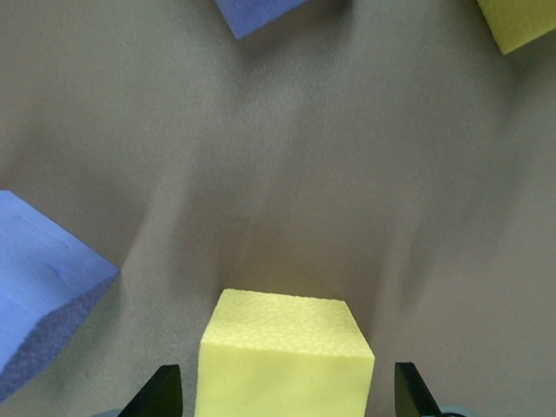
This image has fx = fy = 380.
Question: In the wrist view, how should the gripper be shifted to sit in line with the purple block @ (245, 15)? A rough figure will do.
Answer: 2 cm to the left / 15 cm up

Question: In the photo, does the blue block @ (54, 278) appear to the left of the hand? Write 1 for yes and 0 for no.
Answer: 1

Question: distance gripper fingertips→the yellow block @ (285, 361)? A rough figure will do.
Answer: around 4 cm

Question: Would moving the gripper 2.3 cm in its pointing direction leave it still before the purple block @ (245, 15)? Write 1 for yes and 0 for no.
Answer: 0

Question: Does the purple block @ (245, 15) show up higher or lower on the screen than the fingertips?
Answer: higher

